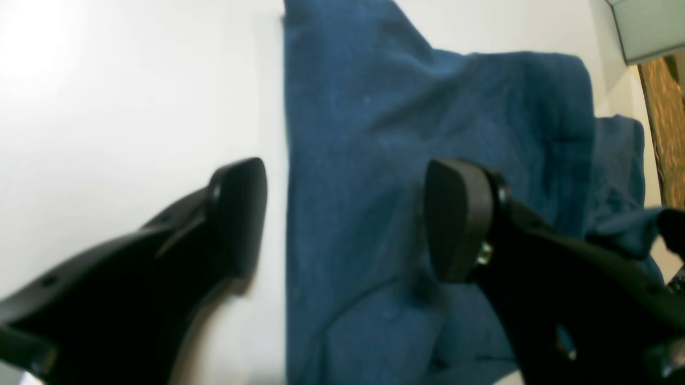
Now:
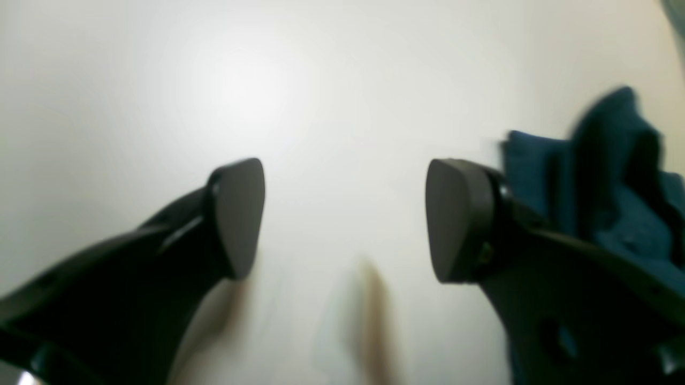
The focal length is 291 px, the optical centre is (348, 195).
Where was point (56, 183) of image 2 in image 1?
out of view
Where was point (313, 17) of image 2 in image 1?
out of view
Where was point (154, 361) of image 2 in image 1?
on the gripper
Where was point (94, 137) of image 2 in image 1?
out of view
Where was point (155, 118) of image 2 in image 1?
out of view
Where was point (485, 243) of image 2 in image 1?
on the gripper
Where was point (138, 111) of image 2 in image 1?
out of view
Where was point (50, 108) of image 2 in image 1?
out of view
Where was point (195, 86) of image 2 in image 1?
out of view
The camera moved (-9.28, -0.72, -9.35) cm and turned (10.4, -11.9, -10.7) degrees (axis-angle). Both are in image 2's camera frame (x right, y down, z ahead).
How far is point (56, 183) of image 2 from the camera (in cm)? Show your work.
In image 1: out of view, so can't triangulate
Depth by eye ~ 12.8 cm
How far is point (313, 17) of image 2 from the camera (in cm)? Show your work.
In image 1: out of view, so can't triangulate
Depth by eye ~ 18.7 cm
